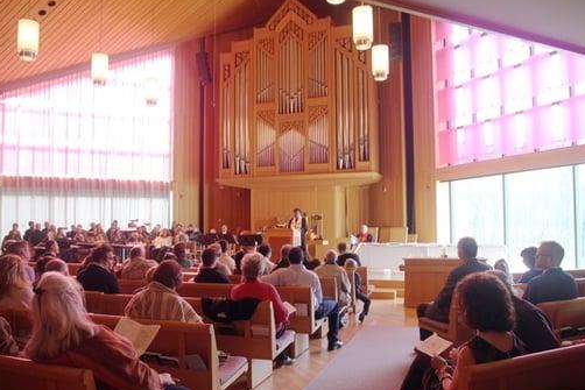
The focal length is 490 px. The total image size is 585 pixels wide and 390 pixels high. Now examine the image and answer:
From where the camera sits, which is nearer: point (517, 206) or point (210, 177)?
point (517, 206)

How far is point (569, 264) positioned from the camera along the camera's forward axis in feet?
29.3

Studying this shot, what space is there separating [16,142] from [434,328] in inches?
470

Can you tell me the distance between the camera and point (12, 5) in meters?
8.95

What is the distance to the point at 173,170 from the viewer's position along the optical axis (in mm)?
13706

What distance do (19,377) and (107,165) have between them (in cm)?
1196

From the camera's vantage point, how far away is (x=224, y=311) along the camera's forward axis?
364 centimetres

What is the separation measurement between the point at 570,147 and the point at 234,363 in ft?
24.0

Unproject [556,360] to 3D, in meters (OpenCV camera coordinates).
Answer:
(1.07, 0.67, 2.00)

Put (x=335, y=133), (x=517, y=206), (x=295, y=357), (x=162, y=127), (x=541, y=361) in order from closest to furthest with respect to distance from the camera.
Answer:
(x=541, y=361)
(x=295, y=357)
(x=517, y=206)
(x=335, y=133)
(x=162, y=127)

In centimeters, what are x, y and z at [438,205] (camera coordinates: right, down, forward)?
(340, 25, 1150)

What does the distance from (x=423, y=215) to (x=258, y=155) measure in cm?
427

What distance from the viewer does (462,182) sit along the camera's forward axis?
444 inches

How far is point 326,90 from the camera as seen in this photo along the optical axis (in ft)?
39.1

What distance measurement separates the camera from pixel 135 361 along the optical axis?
6.87ft

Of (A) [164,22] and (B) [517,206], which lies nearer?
(B) [517,206]

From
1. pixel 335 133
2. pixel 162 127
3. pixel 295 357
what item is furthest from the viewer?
pixel 162 127

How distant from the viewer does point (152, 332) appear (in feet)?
7.94

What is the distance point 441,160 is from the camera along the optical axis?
11.6 metres

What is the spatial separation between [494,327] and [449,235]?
32.4ft

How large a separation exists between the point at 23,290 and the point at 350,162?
28.9 feet

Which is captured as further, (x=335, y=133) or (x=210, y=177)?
(x=210, y=177)

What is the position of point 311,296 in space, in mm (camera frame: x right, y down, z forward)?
(174, 924, 4466)
